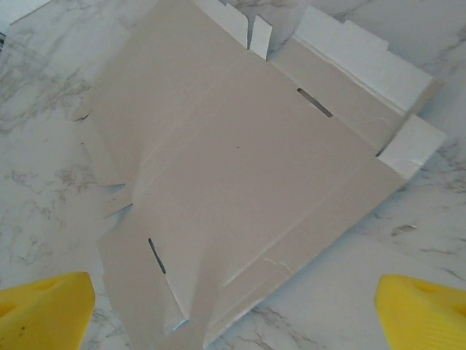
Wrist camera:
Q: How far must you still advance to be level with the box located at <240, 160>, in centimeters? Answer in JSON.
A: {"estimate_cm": 16.4}
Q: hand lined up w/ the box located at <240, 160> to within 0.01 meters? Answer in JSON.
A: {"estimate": false}
